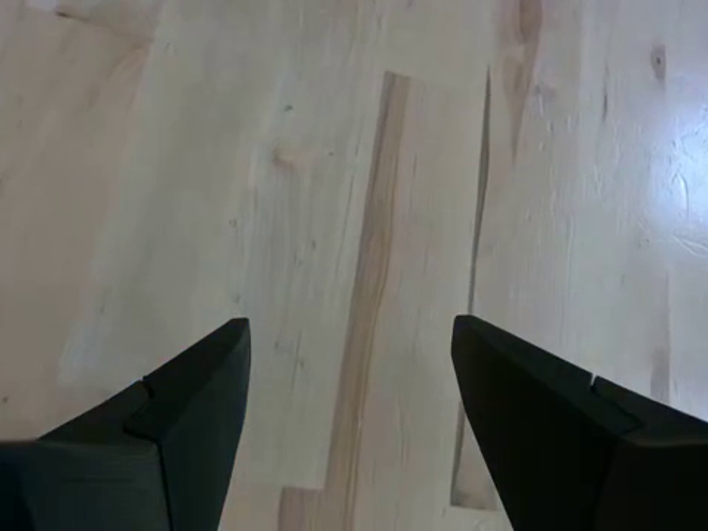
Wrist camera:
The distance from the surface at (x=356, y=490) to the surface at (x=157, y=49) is 0.17 meters.
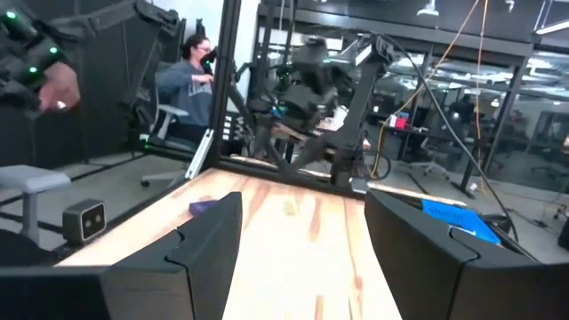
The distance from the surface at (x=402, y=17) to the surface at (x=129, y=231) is 4.54 meters.
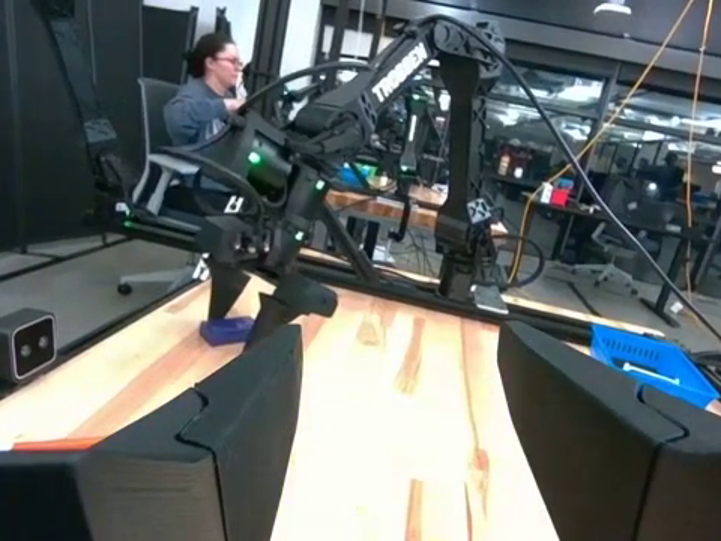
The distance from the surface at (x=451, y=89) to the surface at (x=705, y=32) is 4.44 meters.
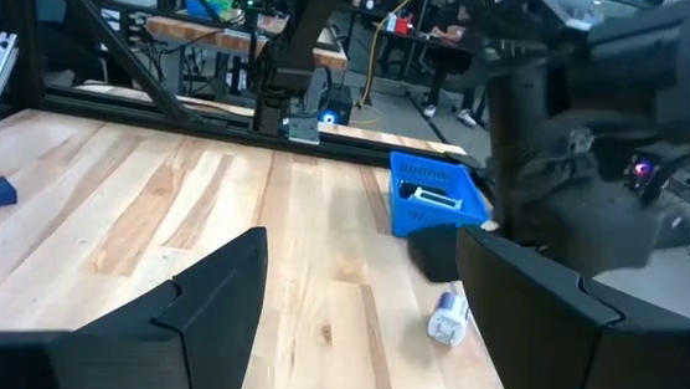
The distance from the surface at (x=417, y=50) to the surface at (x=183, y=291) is 4.63 meters.
